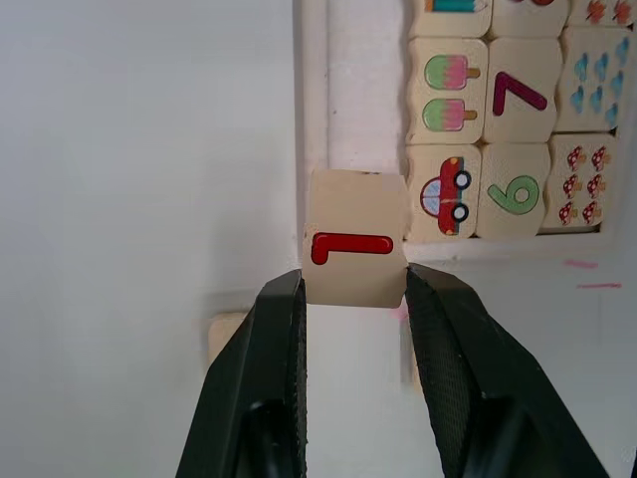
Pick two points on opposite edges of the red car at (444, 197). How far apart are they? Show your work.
True size ≈ 2.7 cm
Edges: (442, 232), (448, 158)
Size in pixels = √((448 − 442)² + (232 − 158)²) = 74 px
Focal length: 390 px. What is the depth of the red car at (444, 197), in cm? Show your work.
Depth = focal length × true size ÷ size in pixels = 390 × 2.7 ÷ 74 = 14.2 cm
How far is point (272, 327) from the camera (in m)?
0.071
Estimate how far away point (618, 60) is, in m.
0.143
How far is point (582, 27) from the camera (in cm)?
13.8
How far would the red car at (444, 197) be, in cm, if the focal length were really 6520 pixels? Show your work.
Depth = focal length × true size ÷ size in pixels = 6520 × 2.7 ÷ 74 = 237.9 cm
